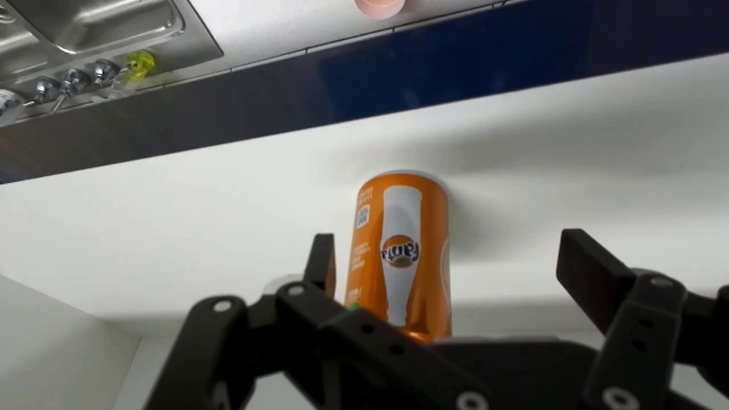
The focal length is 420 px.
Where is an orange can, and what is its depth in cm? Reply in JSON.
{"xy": [398, 279], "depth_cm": 20.5}
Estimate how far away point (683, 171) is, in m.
0.224
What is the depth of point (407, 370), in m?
0.079
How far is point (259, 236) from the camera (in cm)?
31.6
